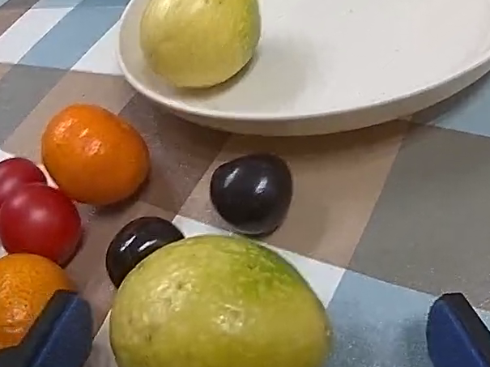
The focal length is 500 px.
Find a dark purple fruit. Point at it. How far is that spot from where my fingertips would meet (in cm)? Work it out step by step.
Where the fingertips would meet: at (263, 311), depth ≈ 12.9 cm
Dark purple fruit: at (250, 192), depth ≈ 14.9 cm
Forward = object depth - fingertip depth = 14.9 - 12.9 = 2.0 cm
Right of the fingertips ≈ -0.4 cm
Down from the fingertips ≈ -3.1 cm
Distance = sqrt(forward^2 + right^2 + down^2) = sqrt(2.0^2 + (-0.4)^2 + (-3.1)^2) = 3.7 cm
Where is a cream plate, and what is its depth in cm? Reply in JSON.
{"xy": [367, 38], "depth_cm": 20.8}
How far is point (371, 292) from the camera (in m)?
0.14
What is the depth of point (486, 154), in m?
0.16
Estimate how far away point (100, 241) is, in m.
0.18
